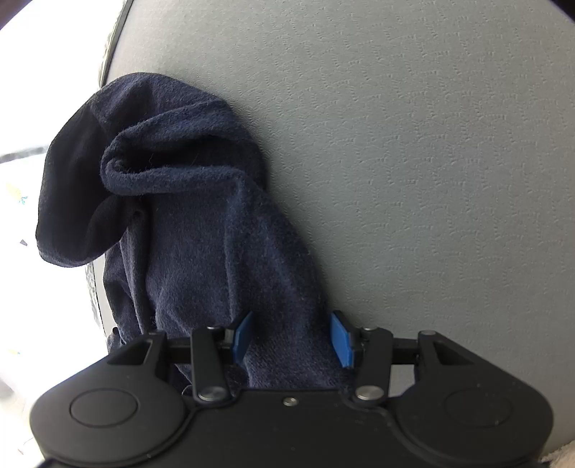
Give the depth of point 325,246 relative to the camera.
It's about 161 millimeters away.
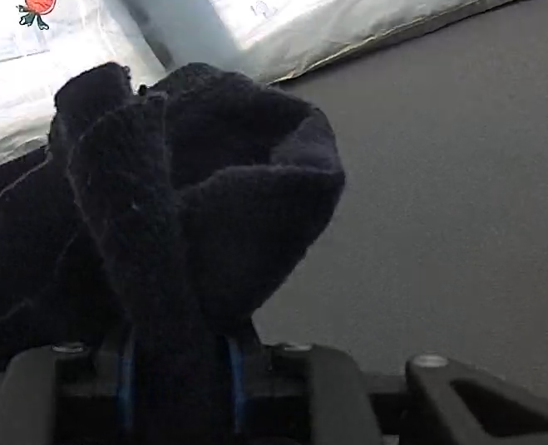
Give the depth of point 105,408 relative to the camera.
It's about 90 millimeters away.
